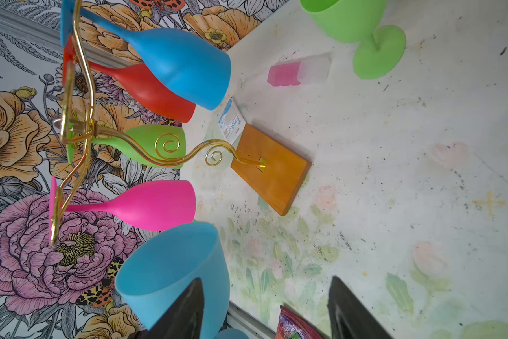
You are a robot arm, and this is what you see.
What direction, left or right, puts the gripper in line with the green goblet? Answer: right
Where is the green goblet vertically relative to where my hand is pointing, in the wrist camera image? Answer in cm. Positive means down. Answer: -13.8
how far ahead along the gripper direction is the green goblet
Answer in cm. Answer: 18.7
